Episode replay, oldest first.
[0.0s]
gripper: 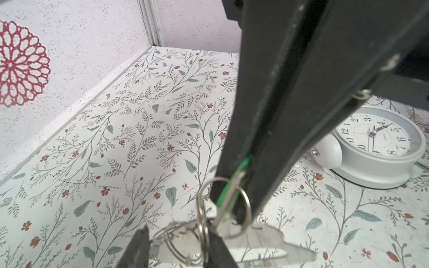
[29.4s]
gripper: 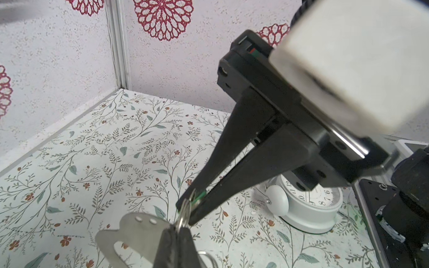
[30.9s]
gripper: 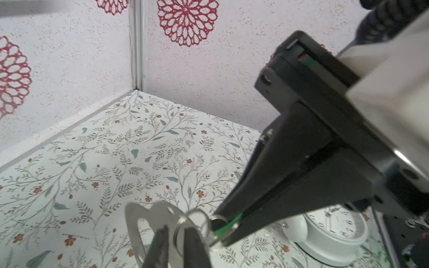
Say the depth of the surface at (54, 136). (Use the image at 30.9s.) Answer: about 46.9 centimetres
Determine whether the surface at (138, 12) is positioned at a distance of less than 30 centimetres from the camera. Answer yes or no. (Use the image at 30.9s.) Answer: no
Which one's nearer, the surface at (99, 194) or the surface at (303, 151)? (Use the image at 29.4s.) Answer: the surface at (303, 151)
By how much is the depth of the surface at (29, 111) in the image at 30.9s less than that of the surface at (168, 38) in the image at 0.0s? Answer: 32.2 centimetres
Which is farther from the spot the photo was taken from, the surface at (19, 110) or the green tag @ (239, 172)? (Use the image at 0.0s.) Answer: the surface at (19, 110)
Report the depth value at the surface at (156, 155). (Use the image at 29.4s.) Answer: about 49.5 centimetres
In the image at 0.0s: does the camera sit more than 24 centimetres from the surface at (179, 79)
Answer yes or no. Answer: yes
